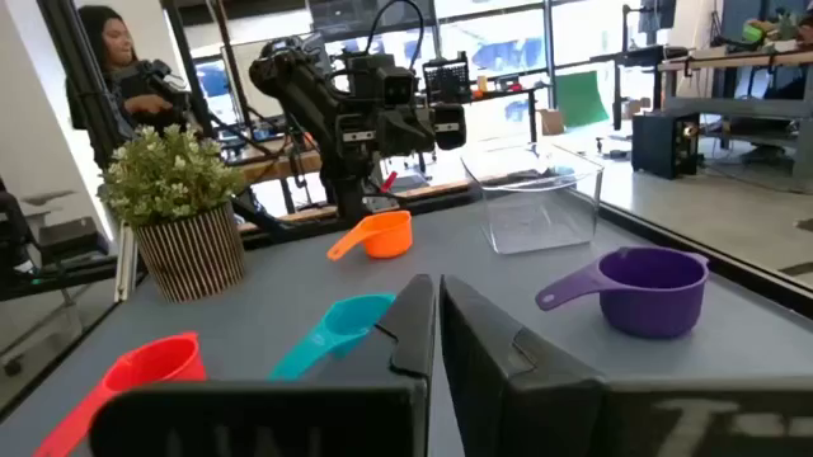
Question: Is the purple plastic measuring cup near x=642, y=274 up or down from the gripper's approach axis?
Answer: Down.

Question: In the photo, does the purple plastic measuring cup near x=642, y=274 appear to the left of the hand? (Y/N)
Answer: N.

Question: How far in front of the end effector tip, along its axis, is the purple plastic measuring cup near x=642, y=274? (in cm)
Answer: 25.7 centimetres.

